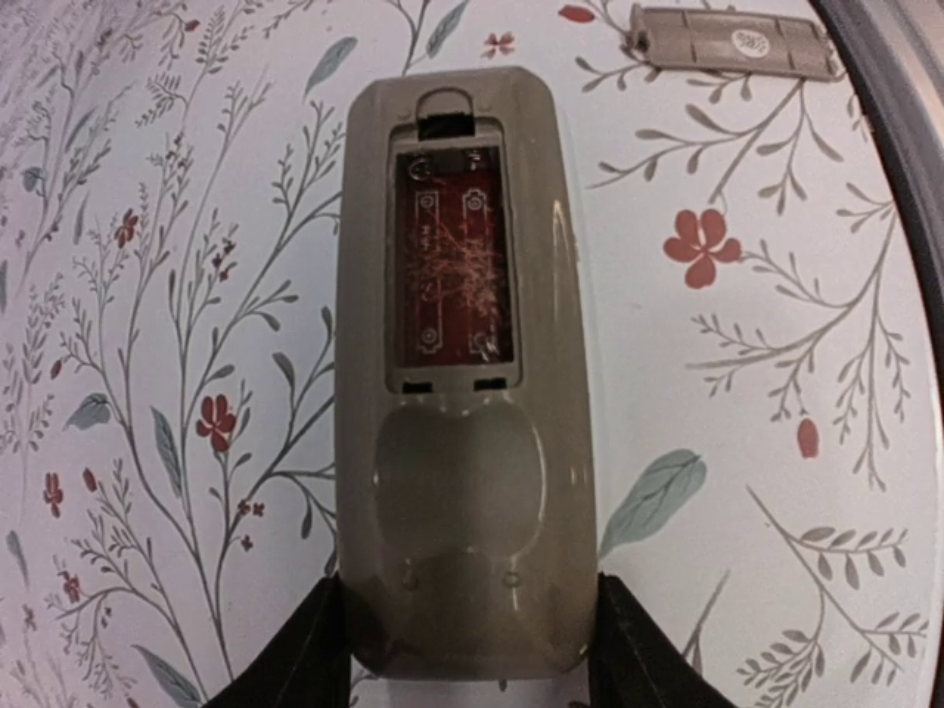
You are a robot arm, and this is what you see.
Question: Depth estimate for the flower-printed cloth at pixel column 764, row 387, please.
Answer: 0.095 m.

Question: Would a move to the left bring the gripper in line with the flower-printed cloth? Write 1 for yes and 0 for no.
Answer: 0

Question: In the wrist camera, up or down from the end effector centerline, how far is the flower-printed cloth?
Answer: Up: 0.038 m.

